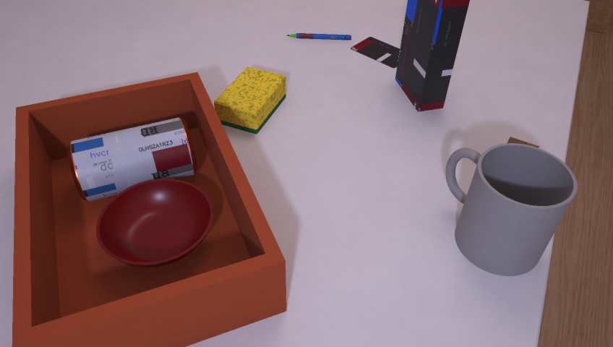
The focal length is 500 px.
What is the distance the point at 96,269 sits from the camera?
18.80 inches

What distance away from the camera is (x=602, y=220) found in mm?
1542

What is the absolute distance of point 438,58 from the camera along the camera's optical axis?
2.040 feet

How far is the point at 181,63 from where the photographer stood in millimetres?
754

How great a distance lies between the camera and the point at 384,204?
0.549 meters

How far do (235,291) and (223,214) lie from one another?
0.144m

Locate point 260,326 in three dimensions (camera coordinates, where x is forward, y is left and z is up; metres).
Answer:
(0.440, 0.040, -0.135)

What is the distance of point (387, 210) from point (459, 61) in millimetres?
347

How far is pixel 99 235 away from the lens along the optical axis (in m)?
0.468

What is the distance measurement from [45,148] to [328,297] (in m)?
0.368

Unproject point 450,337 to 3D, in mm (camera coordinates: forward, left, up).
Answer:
(435, -126, -142)

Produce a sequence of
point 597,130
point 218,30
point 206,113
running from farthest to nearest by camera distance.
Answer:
point 597,130
point 218,30
point 206,113

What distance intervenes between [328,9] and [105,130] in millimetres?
478

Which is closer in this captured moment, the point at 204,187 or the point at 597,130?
the point at 204,187

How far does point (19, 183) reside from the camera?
0.458 meters

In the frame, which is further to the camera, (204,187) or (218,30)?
(218,30)

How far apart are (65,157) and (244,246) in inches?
10.19

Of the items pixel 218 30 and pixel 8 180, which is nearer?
pixel 8 180

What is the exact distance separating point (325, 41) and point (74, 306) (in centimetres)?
54.7

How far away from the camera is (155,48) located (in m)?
0.787

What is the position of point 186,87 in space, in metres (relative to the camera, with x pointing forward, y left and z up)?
(0.594, 0.143, 0.102)

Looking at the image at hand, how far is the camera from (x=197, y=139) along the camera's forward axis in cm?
62.0

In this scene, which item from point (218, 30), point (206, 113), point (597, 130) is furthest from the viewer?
point (597, 130)
